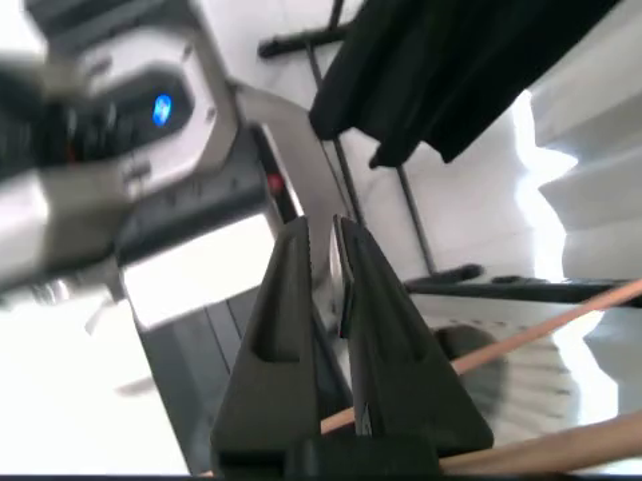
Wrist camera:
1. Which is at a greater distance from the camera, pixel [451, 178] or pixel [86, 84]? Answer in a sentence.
Seen from the camera, of pixel [451, 178] and pixel [86, 84] the further one is pixel [451, 178].
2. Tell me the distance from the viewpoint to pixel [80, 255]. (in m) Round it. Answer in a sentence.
In camera coordinates, pixel [80, 255] has a depth of 0.40 meters.
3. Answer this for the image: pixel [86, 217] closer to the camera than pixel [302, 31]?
Yes
